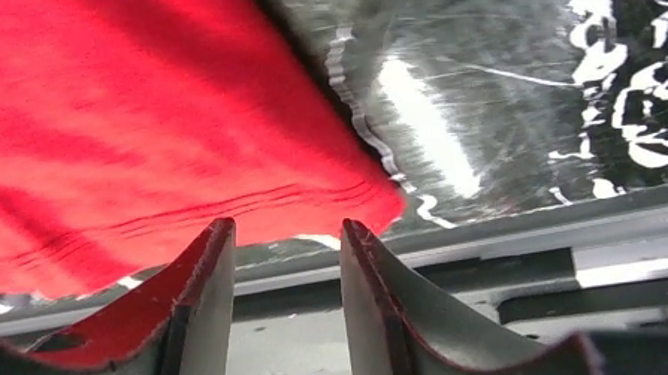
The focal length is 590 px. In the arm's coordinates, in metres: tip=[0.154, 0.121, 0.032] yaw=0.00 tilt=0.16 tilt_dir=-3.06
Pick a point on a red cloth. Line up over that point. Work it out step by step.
Red cloth: pixel (53, 87)
Where the gripper would land: (296, 180)
Offset right in the image ≈ -0.062 m
Offset up in the image ≈ 0.025 m
Image right, in the arm's axes = (cos(yaw), sin(yaw)) = (cos(0.00), sin(0.00)) = (1.000, 0.000)
Image up, in the arm's axes = (-sin(yaw), cos(yaw)) = (0.000, 1.000)
Move = offset right × image right + offset up × image up = -0.062 × (1.000, 0.000) + 0.025 × (0.000, 1.000) = (-0.062, 0.025) m
Target = tip + move = (0.154, 0.121) + (-0.062, 0.025) = (0.092, 0.146) m
Distance to move = √((-0.062)² + 0.025²) = 0.067 m
Lined up to begin with (within 0.02 m)? 0.067 ≥ 0.02, so no
